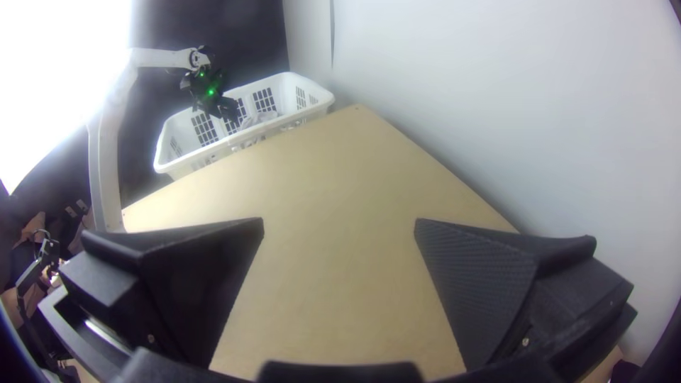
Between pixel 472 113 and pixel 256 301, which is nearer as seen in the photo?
pixel 256 301

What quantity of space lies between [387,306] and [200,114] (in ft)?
2.931

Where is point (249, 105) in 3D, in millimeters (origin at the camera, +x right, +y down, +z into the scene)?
(-372, -233, 923)

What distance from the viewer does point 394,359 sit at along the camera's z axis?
25.8 cm

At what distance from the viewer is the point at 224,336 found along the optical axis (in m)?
0.273

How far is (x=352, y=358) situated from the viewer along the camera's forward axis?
0.262m

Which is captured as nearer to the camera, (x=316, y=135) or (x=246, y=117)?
(x=316, y=135)

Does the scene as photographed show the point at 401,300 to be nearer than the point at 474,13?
Yes

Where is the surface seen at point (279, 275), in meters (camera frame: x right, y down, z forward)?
(-0.101, 0.184, 0.358)

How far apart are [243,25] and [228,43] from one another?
0.136m

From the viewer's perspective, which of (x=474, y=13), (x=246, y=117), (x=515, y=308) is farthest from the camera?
(x=246, y=117)

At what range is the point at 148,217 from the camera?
16.69 inches

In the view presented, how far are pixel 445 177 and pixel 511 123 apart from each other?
20.0 cm

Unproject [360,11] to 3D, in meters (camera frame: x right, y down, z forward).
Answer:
(0.065, -0.516, 0.717)

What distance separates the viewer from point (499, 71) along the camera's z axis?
16.49 inches

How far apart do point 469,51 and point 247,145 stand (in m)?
0.591

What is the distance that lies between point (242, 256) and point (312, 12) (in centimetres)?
115.9

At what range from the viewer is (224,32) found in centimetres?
112.1

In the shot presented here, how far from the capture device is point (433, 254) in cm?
9.1

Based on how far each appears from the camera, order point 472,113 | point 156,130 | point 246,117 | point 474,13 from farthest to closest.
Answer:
point 156,130 → point 246,117 → point 472,113 → point 474,13

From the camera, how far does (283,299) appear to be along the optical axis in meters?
0.328

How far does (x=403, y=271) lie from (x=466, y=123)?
1.316ft

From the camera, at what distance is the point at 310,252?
1.276 ft
